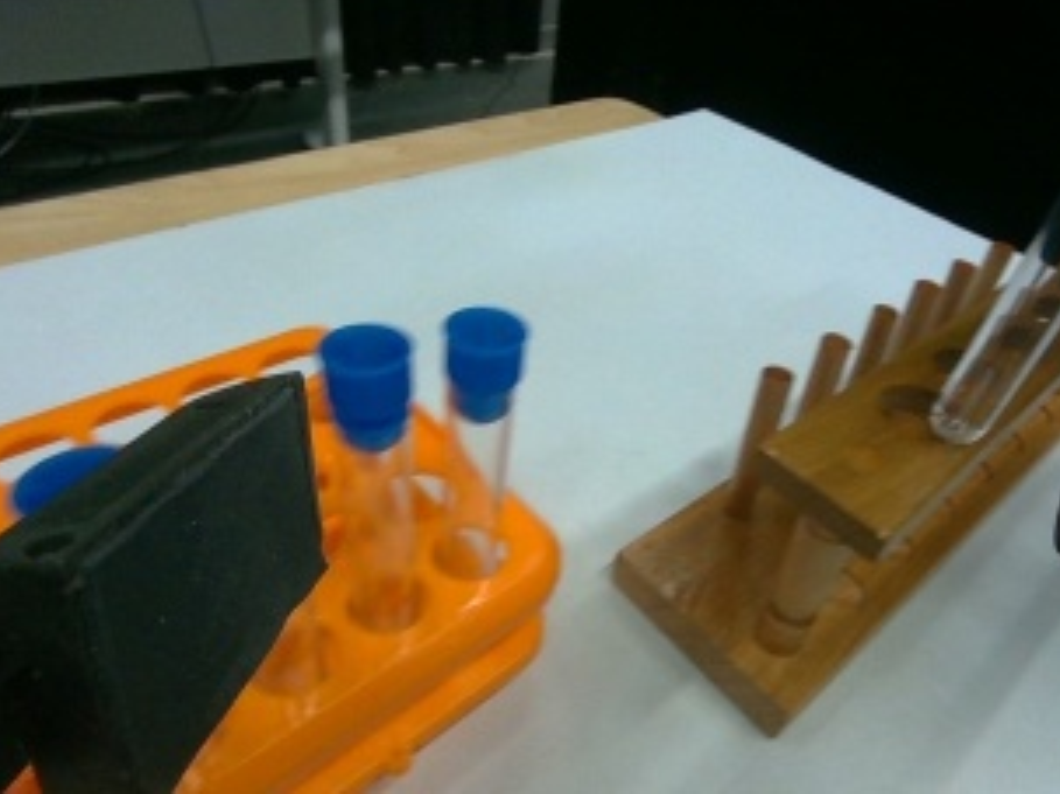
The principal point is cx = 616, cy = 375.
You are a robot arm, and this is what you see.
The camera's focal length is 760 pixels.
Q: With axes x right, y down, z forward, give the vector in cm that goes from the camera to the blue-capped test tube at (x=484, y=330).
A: (-2.5, -0.9, 14.7)
